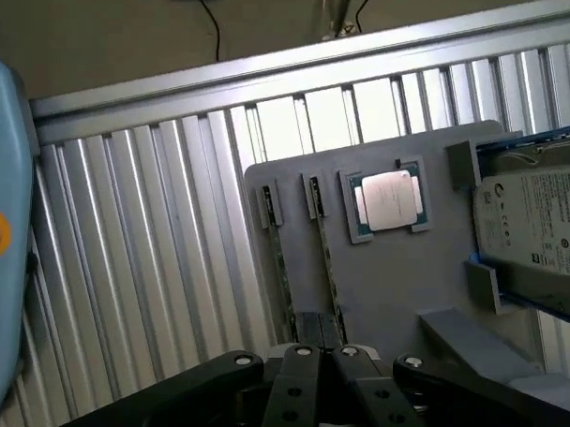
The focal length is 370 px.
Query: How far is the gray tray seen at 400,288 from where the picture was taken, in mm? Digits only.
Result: 295
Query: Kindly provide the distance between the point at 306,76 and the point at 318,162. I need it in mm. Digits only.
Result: 71
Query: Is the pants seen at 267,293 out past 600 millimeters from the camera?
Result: Pants not found
